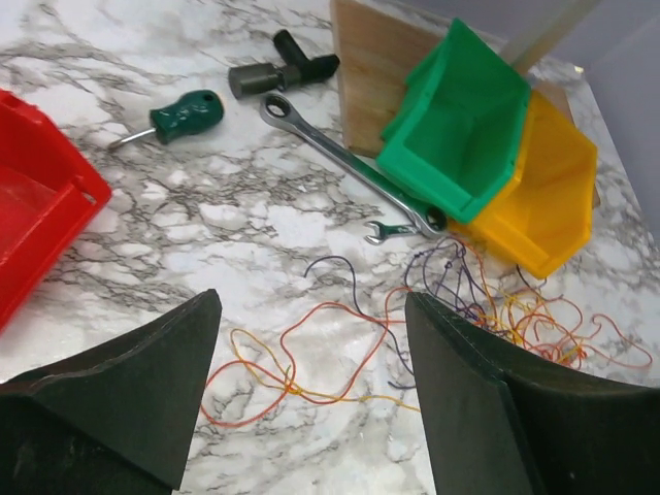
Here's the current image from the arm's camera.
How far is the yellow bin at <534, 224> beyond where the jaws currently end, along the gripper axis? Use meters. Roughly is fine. 0.27 m
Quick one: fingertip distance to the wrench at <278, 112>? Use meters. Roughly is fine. 0.30 m
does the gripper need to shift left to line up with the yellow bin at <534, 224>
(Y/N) N
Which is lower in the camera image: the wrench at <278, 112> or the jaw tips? the jaw tips
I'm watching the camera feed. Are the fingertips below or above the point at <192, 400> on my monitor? above
